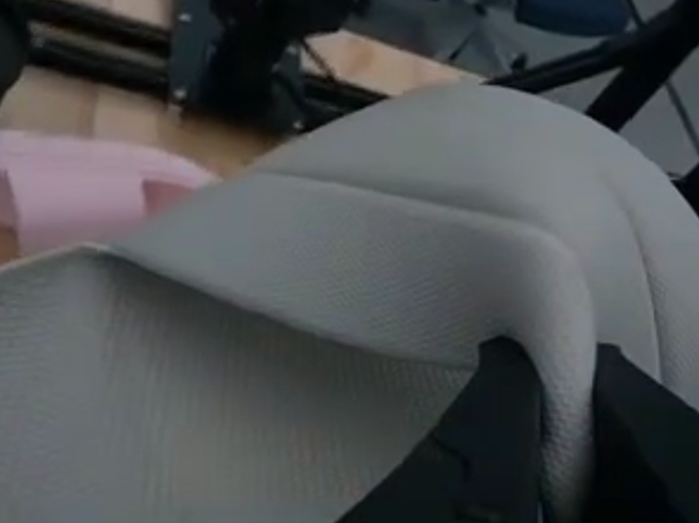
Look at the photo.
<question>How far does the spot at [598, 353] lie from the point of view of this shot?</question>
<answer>9.5 cm.</answer>
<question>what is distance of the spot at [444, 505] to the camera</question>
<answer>6.3 cm.</answer>
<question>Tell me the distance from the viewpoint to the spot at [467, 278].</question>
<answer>11.1 cm.</answer>
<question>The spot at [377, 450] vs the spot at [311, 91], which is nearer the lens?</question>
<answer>The spot at [377, 450].</answer>
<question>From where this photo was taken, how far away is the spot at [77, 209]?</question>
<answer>51.2 cm.</answer>
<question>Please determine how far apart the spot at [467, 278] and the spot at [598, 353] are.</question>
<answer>2.3 cm.</answer>
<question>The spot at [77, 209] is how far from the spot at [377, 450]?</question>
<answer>42.3 cm.</answer>
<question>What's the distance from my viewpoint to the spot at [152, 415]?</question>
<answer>15.1 cm.</answer>
